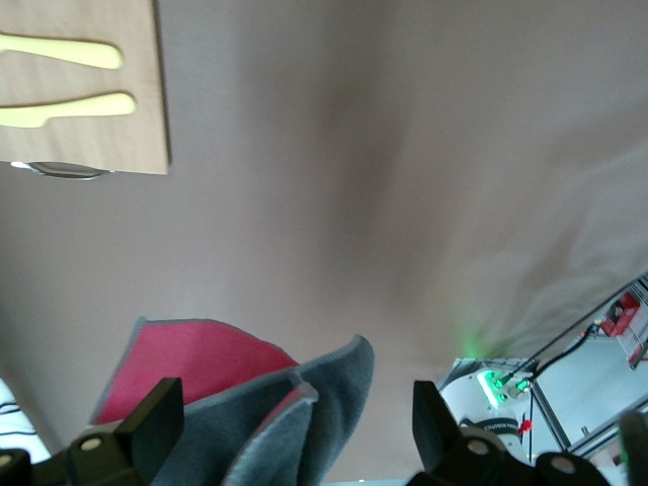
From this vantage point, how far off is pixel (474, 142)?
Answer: 20.0 inches
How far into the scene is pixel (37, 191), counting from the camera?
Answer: 19.3 inches
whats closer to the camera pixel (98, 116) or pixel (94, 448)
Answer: pixel (94, 448)
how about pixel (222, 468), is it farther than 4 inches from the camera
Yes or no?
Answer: yes
